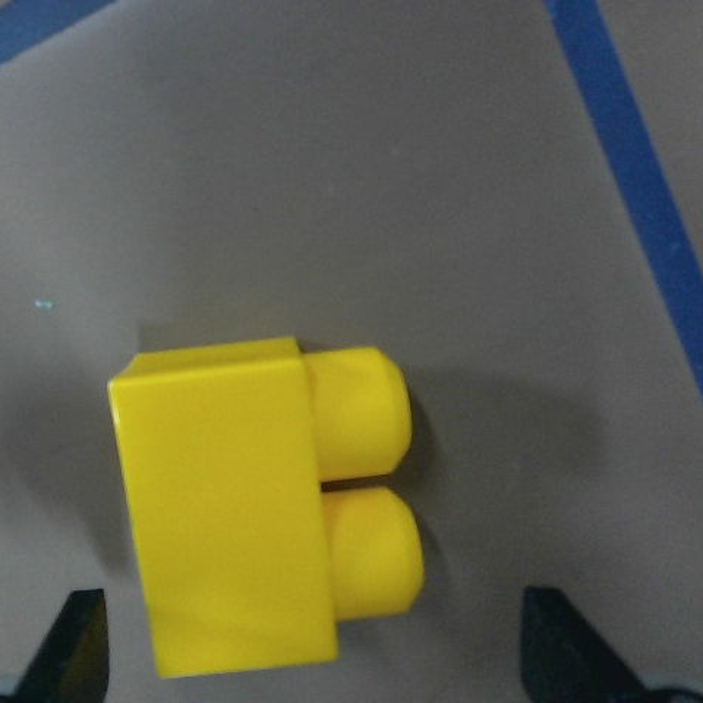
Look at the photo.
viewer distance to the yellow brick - 133 mm
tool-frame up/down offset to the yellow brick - 31 mm up
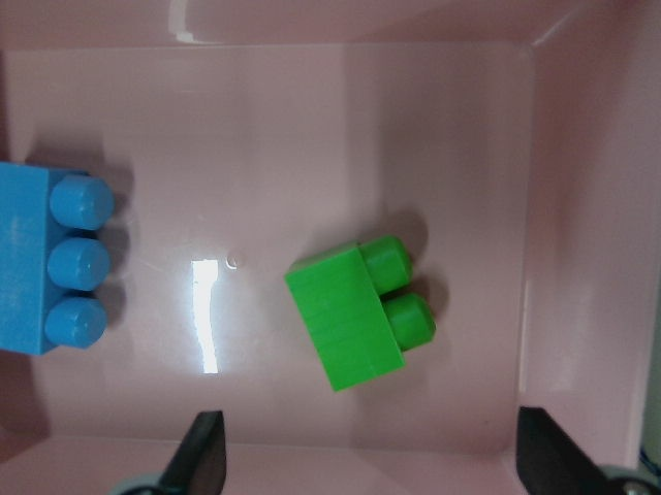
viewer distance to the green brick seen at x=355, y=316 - 229 mm
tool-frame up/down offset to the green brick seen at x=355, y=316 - 17 mm up
